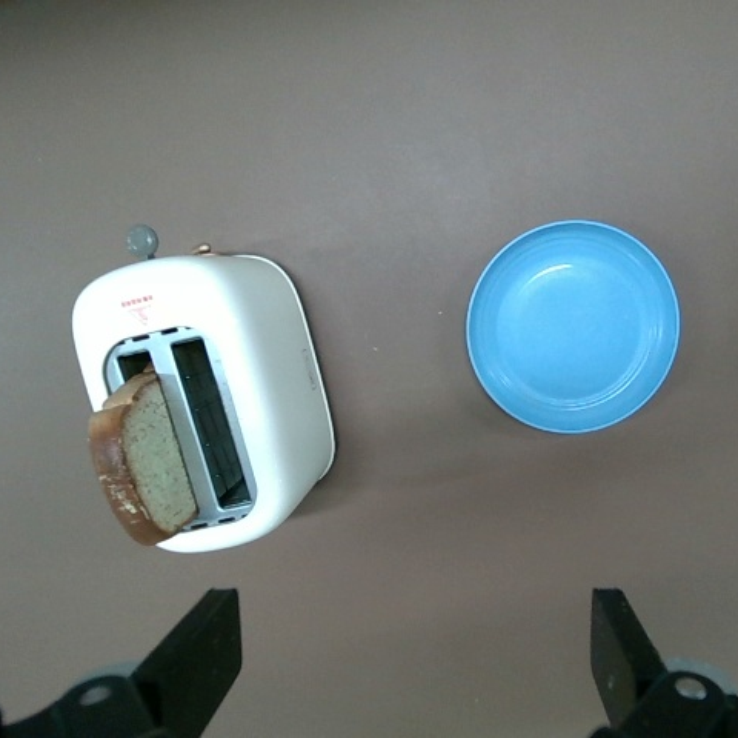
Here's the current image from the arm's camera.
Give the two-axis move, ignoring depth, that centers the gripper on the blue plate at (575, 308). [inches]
Pointing the fingers straight at the blue plate at (575, 308) calls for a shift of 4.9 inches right and 3.6 inches up.
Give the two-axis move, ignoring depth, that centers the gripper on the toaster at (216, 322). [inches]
Pointing the fingers straight at the toaster at (216, 322) calls for a shift of 6.4 inches left and 3.0 inches up.
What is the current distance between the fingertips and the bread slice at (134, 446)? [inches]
The distance from the fingertips to the bread slice at (134, 446) is 11.6 inches.
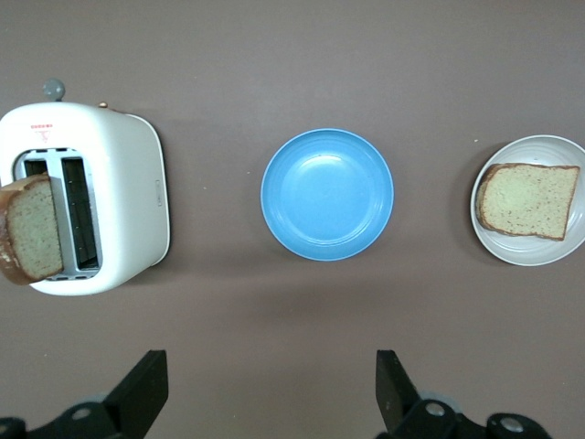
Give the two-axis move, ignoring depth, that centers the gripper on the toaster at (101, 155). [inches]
Pointing the fingers straight at the toaster at (101, 155) calls for a shift of 8.1 inches left and 4.6 inches up.
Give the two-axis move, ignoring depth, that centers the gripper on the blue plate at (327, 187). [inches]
Pointing the fingers straight at the blue plate at (327, 187) calls for a shift of 2.3 inches right and 3.3 inches up.
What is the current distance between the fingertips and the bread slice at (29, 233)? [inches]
The distance from the fingertips to the bread slice at (29, 233) is 13.0 inches.
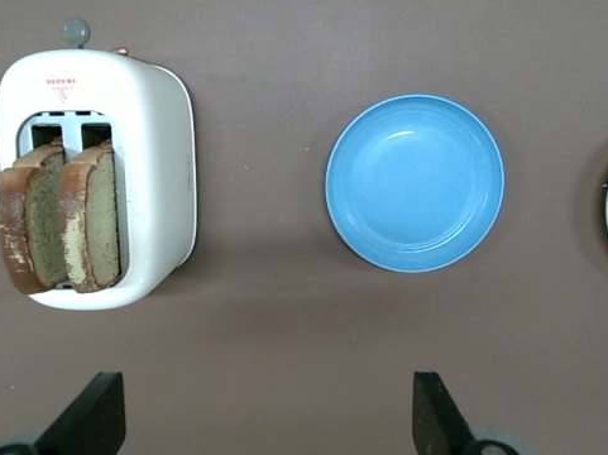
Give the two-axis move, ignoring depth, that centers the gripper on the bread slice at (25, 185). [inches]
Pointing the fingers straight at the bread slice at (25, 185) calls for a shift of 7.3 inches left and 2.2 inches up.
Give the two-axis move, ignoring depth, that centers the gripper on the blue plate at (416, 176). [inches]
Pointing the fingers straight at the blue plate at (416, 176) calls for a shift of 5.6 inches right and 2.0 inches up.
